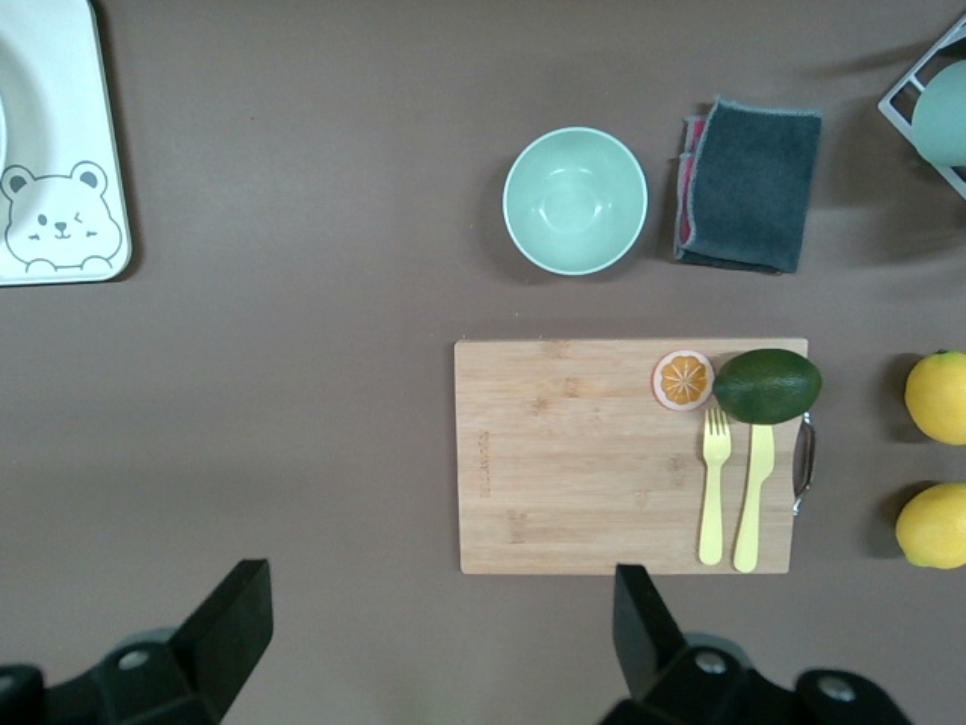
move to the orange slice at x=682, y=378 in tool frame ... Right: 197 millimeters, up: 3 millimeters, forward: 381 millimeters.
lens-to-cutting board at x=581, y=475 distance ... 570 millimeters.
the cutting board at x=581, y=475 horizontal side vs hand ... Right.
